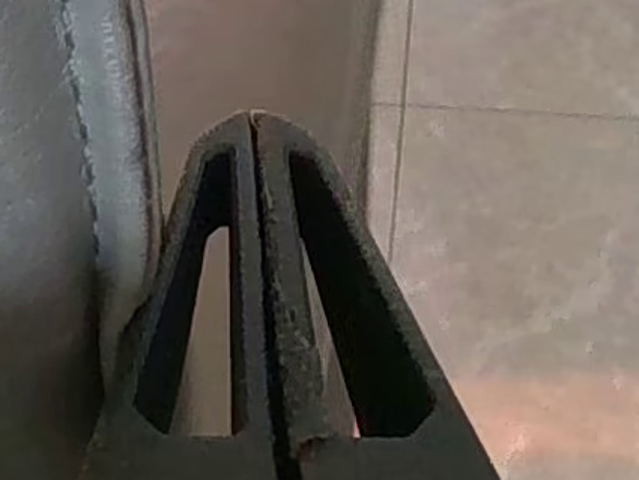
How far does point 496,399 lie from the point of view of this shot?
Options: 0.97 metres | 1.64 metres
0.97 metres
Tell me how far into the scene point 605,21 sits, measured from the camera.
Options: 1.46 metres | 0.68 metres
1.46 metres
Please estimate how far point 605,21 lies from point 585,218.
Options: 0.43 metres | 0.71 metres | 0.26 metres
0.43 metres
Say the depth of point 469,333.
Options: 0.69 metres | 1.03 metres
1.03 metres
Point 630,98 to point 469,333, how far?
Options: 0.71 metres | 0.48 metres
0.48 metres
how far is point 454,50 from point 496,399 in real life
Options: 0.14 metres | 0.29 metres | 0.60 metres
0.60 metres
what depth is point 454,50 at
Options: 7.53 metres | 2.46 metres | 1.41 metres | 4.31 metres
1.41 metres
